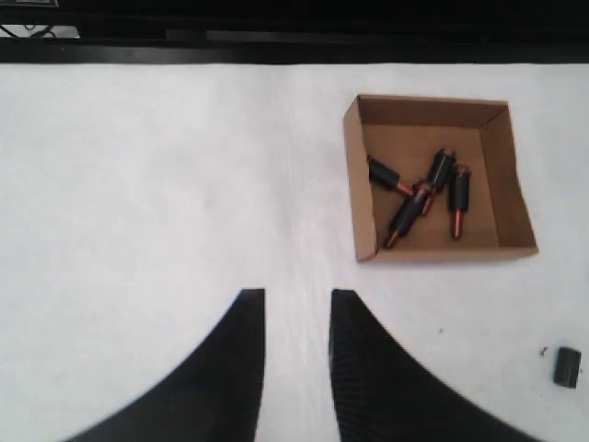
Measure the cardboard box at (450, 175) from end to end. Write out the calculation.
Actual size ≈ 16.4 cm
Opposite edges: (349, 180), (515, 172)
Size in the image = √((515 - 349)² + (180 - 172)²) = 166 px
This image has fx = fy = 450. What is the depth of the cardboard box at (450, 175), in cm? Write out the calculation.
Depth = focal length × actual size / size in the image = 450 × 16.4 / 166 = 44.5 cm
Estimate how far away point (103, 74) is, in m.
0.425
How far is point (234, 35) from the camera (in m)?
0.458
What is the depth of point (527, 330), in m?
0.426
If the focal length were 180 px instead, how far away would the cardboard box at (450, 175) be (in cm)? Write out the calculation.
Depth = focal length × actual size / size in the image = 180 × 16.4 / 166 = 17.8 cm
